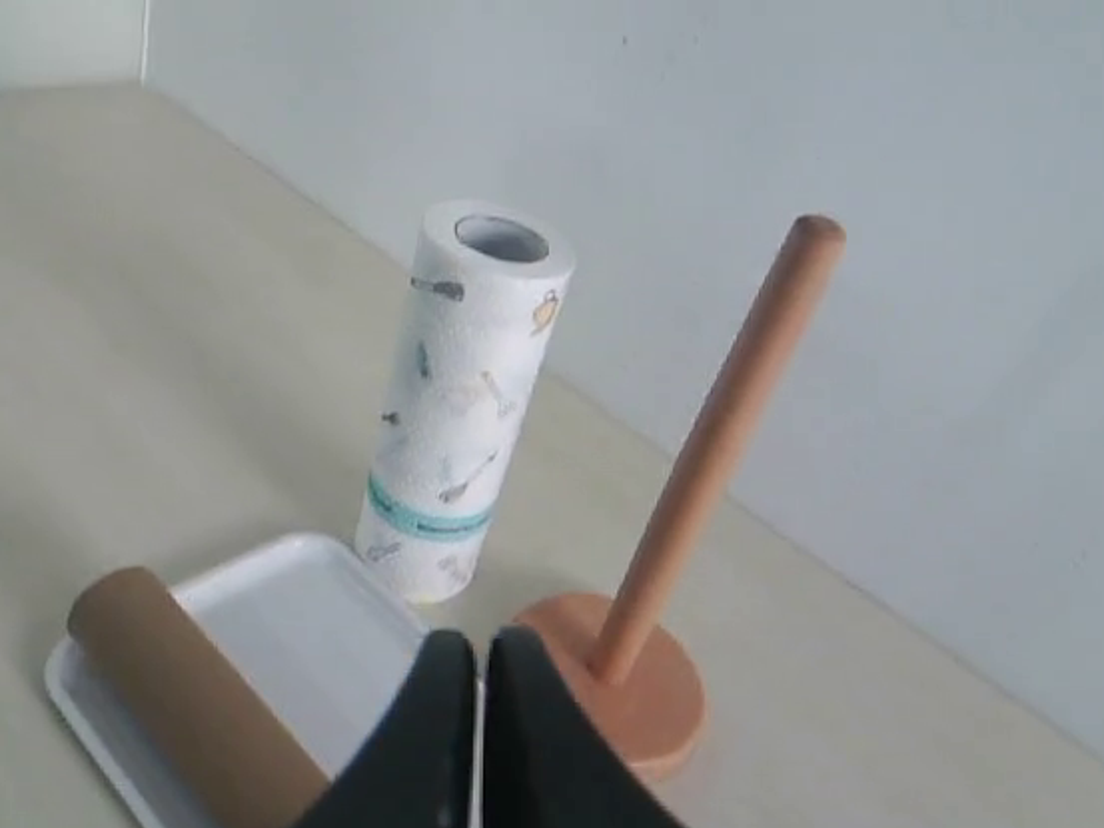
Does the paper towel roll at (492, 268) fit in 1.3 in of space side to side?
No
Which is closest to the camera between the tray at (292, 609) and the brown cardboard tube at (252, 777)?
The brown cardboard tube
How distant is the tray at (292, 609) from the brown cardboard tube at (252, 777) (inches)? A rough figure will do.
Around 7 in
